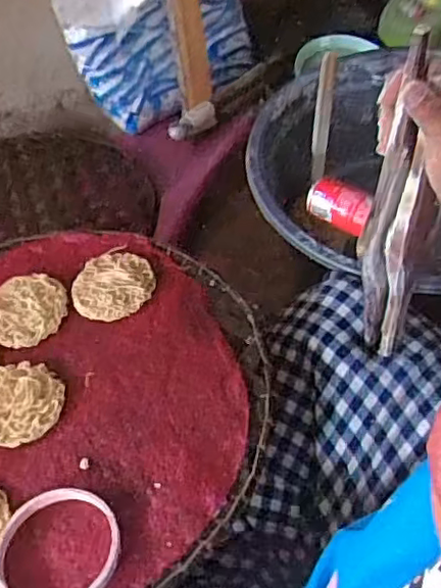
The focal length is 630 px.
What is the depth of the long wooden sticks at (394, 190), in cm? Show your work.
Edges: (420, 24), (381, 354)
Real size ≈ 24.8 cm
Size in the image = √((420 − 381)² + (354 − 24)²) = 332 px
Distance from the camera = focal length × real size ÷ size in the image = 630 × 24.8 ÷ 332 = 47.1 cm
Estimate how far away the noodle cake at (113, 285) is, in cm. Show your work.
Edges: (71, 285), (156, 285)
Real size ≈ 8.2 cm
Size in the image = 156 − 71 = 85 px
Distance from the camera = focal length × real size ÷ size in the image = 630 × 8.2 ÷ 85 = 60.8 cm
